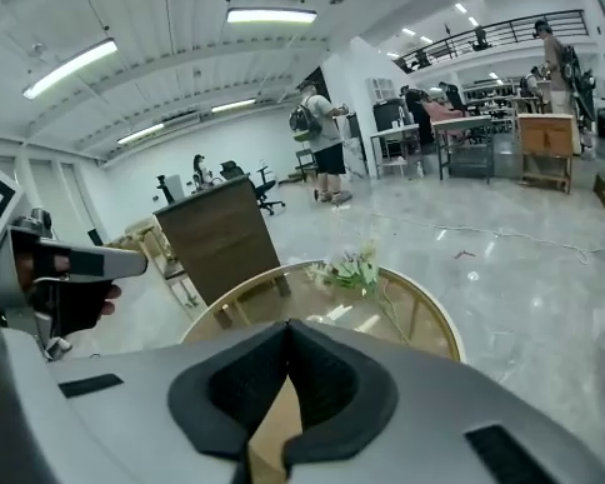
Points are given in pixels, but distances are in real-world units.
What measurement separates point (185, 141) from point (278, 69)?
10.079ft

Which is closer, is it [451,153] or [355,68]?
[451,153]

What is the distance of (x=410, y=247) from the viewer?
4.029 ft

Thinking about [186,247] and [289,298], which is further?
[186,247]

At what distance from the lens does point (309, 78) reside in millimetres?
3779

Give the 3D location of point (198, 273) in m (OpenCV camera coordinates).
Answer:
(-0.509, 0.160, 0.848)

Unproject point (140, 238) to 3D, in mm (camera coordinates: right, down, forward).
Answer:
(-795, -6, 751)

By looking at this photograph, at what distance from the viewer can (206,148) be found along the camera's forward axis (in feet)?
14.746

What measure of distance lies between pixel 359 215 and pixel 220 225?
58.73 inches

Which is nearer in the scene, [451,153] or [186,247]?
[186,247]

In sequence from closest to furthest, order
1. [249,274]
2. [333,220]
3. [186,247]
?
[186,247]
[249,274]
[333,220]

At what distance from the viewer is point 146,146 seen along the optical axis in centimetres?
370.3

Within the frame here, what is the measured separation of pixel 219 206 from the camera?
819mm

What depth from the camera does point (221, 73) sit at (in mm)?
2680

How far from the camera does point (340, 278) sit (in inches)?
16.74

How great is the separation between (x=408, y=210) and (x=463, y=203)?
56.1 cm

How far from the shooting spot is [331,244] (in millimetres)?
1574

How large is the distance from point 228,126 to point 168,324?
5231 millimetres

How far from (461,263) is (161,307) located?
2.243 metres

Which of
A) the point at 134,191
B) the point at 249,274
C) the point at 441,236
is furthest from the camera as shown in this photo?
the point at 134,191

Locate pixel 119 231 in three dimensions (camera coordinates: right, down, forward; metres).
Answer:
(-5.259, -0.194, 4.078)

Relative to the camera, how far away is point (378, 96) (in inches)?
142.74

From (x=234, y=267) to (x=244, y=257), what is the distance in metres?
0.073
